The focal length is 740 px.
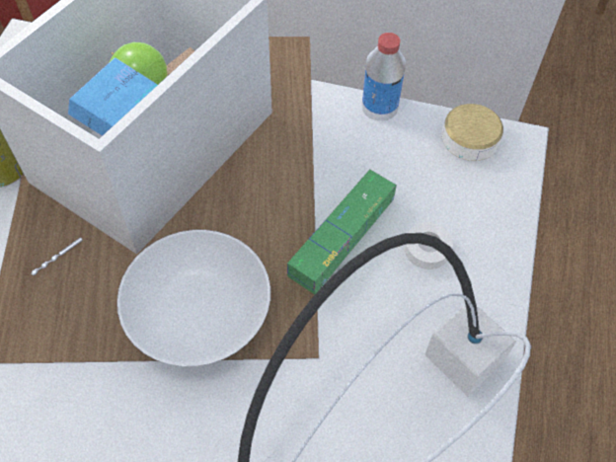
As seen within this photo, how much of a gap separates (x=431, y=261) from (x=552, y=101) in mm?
1487

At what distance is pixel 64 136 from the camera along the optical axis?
0.830 metres

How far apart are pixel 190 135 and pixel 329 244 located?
224 millimetres

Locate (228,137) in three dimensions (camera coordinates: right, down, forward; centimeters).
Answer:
(-11.1, -13.0, 103.9)

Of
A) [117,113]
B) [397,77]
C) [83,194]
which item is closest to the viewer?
[117,113]

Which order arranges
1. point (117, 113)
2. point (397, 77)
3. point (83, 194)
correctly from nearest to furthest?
point (117, 113), point (83, 194), point (397, 77)

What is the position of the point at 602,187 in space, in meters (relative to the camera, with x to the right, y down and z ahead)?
(0.835, -0.124, 2.097)

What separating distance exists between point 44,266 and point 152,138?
241mm

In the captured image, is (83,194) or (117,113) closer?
(117,113)

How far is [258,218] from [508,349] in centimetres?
37.3

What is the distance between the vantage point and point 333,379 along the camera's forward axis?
2.956ft

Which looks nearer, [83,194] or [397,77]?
[83,194]

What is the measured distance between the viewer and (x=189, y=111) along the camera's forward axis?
2.996 feet

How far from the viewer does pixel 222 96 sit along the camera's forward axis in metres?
0.965

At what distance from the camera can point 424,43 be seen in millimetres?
1468

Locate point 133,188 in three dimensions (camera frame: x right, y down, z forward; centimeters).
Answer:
(-20.9, -5.1, 89.6)

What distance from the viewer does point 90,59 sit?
39.55 inches

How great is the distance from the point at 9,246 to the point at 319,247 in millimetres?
411

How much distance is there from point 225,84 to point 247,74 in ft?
0.158

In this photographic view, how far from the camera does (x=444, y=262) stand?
0.981 m

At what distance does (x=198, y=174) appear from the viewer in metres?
1.020

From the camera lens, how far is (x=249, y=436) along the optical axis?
2.442 feet
